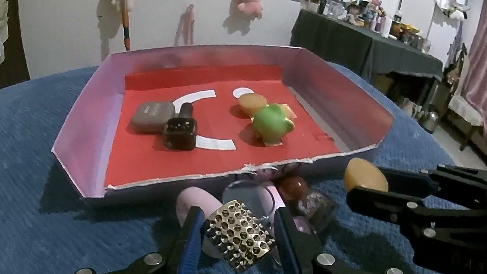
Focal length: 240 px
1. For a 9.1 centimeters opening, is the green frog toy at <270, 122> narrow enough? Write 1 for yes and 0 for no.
1
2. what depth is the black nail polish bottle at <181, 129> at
~24.0 centimeters
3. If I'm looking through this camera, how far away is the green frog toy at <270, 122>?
~25.4 centimeters
